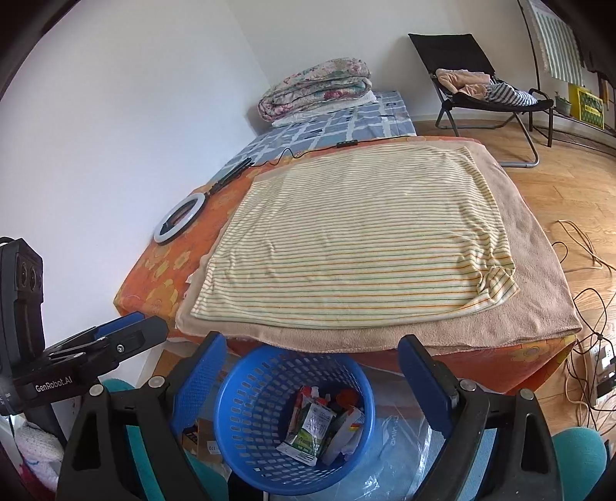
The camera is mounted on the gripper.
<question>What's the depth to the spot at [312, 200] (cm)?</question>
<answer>47.1 cm</answer>
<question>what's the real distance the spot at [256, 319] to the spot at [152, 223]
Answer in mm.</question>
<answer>787 mm</answer>
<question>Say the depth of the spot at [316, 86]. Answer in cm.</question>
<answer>108.7 cm</answer>
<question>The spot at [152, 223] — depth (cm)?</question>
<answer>80.2 cm</answer>
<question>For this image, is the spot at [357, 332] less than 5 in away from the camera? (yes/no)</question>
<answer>no</answer>
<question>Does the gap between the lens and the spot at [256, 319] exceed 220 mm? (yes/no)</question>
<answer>yes</answer>
